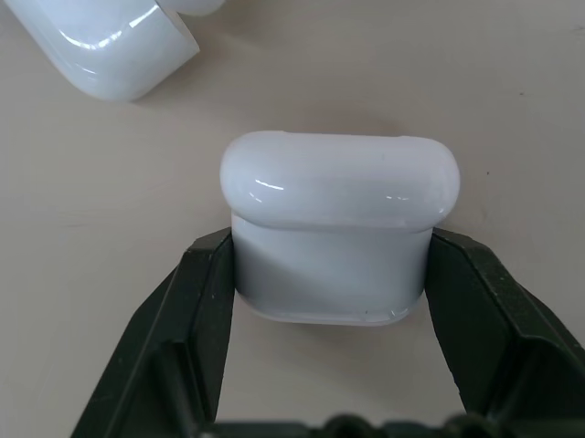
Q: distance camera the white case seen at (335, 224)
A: 76 mm.
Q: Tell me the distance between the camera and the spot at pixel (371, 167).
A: 73 mm.
